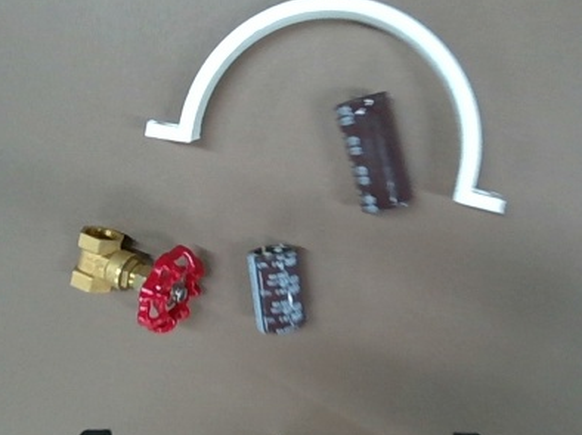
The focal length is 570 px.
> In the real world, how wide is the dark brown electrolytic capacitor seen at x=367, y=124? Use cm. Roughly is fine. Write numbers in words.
Three centimetres
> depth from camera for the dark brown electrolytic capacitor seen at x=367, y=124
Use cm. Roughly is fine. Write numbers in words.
Thirty centimetres
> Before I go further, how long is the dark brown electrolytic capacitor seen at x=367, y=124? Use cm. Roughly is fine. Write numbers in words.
Six centimetres
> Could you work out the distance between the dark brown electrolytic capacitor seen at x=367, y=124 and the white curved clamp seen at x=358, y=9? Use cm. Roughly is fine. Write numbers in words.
Six centimetres
